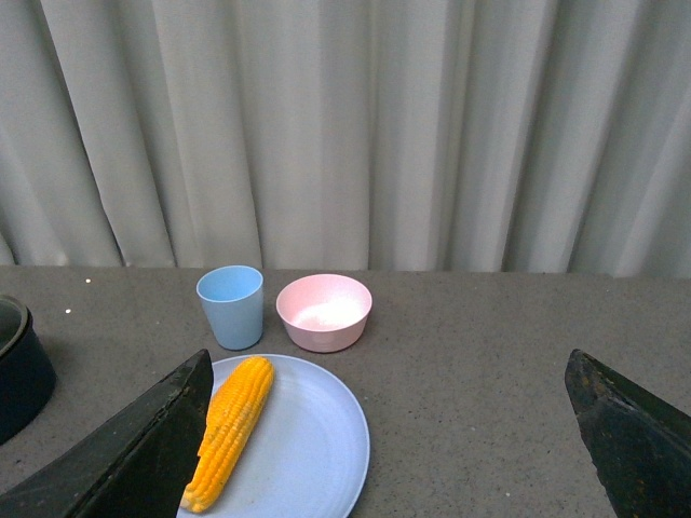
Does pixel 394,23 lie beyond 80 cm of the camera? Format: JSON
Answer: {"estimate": false}
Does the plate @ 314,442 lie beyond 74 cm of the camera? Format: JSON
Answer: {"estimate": false}
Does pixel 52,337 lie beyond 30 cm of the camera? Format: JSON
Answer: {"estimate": true}
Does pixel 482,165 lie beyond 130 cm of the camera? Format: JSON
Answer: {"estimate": false}
